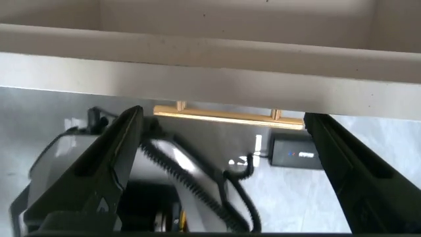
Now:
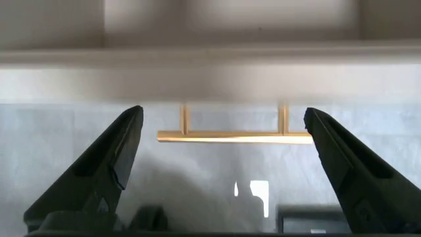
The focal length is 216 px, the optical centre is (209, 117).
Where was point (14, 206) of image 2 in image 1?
[11, 108]
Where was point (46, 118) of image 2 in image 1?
hidden
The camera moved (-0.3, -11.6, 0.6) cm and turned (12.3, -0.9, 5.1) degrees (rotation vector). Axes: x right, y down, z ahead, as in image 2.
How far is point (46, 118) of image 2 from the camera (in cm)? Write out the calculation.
In image 1: hidden, so can't triangulate
Depth by eye: about 73.1 cm
